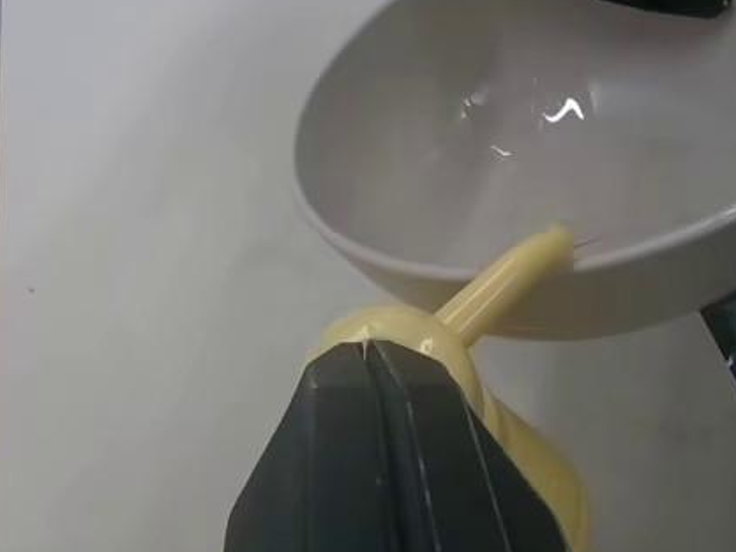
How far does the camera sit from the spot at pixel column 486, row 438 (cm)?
Approximately 7.0 centimeters.
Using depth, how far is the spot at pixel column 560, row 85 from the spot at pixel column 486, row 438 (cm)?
Approximately 17.0 centimeters.
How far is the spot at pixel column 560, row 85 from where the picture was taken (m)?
Approximately 0.216 meters.
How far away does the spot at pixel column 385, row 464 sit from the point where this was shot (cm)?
Approximately 6.5 centimeters.
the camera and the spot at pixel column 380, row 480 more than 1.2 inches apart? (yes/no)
Yes.
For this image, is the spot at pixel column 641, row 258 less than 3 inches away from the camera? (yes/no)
No.
